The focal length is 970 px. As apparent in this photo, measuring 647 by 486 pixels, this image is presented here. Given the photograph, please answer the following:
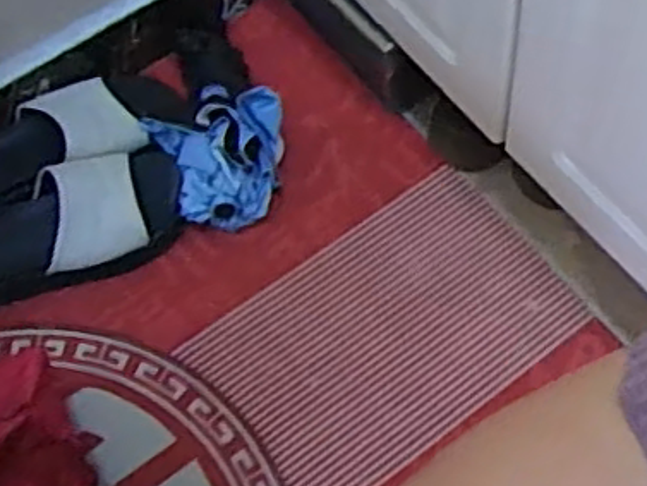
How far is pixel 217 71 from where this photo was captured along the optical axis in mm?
1038

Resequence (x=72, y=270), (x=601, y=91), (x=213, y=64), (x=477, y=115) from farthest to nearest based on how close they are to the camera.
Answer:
(x=213, y=64) > (x=72, y=270) > (x=477, y=115) > (x=601, y=91)

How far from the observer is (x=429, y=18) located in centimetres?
78.4

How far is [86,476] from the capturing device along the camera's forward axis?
0.82 m

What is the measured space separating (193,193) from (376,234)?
173mm

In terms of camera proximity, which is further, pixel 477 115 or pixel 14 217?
pixel 14 217

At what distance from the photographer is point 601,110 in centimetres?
64.8

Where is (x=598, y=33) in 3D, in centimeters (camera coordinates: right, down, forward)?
(17.4, -13.3, 60.1)

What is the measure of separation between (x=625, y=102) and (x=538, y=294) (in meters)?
0.30

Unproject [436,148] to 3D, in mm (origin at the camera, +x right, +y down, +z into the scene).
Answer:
(115, -96, 982)

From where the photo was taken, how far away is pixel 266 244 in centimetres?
95.1

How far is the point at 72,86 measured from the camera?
3.065ft

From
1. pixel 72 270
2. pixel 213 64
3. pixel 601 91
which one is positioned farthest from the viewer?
pixel 213 64

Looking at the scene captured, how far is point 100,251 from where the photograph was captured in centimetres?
89.6

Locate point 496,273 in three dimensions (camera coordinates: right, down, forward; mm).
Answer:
(161, 29, 896)

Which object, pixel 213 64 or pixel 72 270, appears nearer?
pixel 72 270

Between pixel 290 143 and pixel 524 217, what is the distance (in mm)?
253

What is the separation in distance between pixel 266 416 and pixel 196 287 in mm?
148

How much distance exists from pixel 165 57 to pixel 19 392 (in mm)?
370

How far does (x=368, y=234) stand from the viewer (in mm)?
906

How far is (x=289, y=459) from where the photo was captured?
84.6 centimetres

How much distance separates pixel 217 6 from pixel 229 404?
41.2cm

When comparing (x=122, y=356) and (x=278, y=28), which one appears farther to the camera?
(x=278, y=28)
